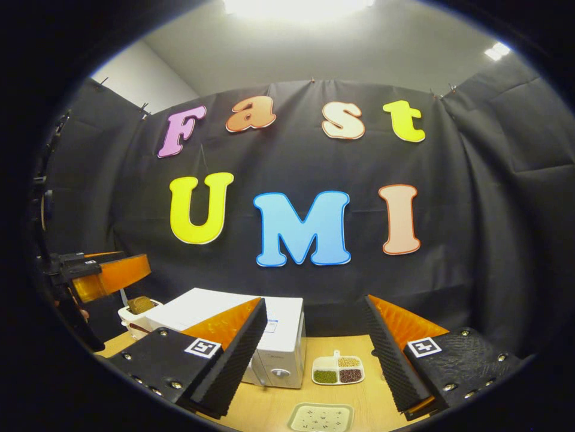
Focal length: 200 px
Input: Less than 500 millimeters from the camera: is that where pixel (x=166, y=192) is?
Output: Nope.
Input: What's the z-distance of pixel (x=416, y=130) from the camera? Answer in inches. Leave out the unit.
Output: 23.6
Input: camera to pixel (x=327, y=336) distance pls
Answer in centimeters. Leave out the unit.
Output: 59.2
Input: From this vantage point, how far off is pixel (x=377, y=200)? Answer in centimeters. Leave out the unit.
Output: 61.7
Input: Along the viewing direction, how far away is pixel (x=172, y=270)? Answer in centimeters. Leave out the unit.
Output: 68.8
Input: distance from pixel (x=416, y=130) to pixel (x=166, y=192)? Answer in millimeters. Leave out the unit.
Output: 1114
